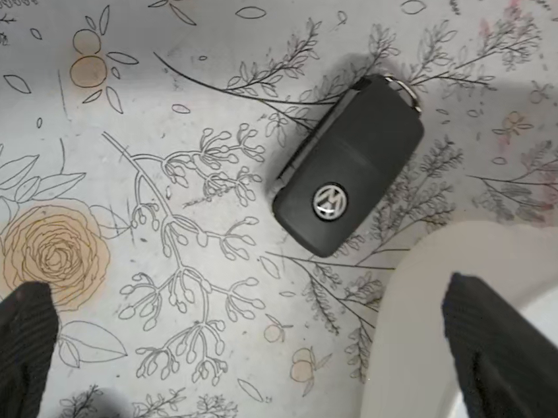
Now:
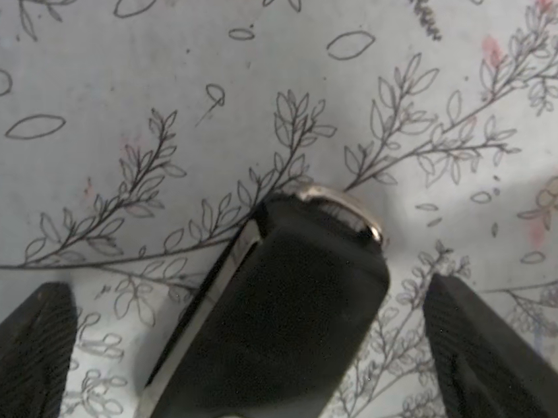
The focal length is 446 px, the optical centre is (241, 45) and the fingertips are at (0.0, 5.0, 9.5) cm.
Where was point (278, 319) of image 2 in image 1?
[366, 133]
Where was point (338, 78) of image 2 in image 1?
[404, 23]
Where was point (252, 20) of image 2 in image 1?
out of view
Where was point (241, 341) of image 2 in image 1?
[347, 140]
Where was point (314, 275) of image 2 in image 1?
[388, 117]
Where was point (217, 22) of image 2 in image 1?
out of view
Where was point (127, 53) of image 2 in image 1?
out of view
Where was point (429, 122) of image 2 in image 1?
[448, 60]
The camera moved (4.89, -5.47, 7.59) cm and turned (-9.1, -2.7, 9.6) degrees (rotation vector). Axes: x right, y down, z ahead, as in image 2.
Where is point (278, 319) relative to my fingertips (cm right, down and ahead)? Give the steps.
In image 1: (366, 133)
Lens distortion: small
Corrected for the turn = (366, 133) rotated by (9.1, 2.7, -9.6) degrees = (394, 38)
Shift in y = 38 - 319 = -281 px
Pixels from centre = 38 - 45 = -7 px
Depth = (focal length · move down - pixels from centre · move ahead) / shift = (446 · (-5.47) - (-7) · 7.59) / (-281) = (-2439.62 - (-53.13)) / (-281) = -2386.49 / (-281) = 8.5 cm
Right of the camera ≈ 0.7 cm
Down from the camera ≈ 4.9 cm
From the fingertips = (right, down, depth) - fingertips = (0.7, 4.9, 8.5) - (0.0, 5.0, 9.5) = (0.7, -0.1, -1.0) cm
If I closed now, would that point be between the fingertips? yes
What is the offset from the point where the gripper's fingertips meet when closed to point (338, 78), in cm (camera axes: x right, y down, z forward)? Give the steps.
In image 1: (404, 23)
Lens distortion: small
Corrected for the turn = (404, 23) rotated by (9.1, 2.7, -9.6) degrees = (420, -80)
Shift in y = -80 - 78 = -158 px
Pixels from centre = -80 - 45 = -125 px
Depth = (focal length · move down - pixels from centre · move ahead) / shift = (446 · (-5.47) - (-125) · 7.59) / (-158) = (-2439.62 - (-948.75)) / (-158) = -1490.87 / (-158) = 9.4 cm
Right of the camera = (x - centre x) · depth / focal length = (338 - 241) · 9.4 / 446 = 2.0 cm
Down from the camera = (y - centre y) · depth / focal length = (78 - 45) · 9.4 / 446 = 0.7 cm
From the fingertips = (right, down, depth) - fingertips = (2.0, 0.7, 9.4) - (0.0, 5.0, 9.5) = (2.0, -4.3, -0.1) cm
If I closed now, would that point be between the fingertips? no
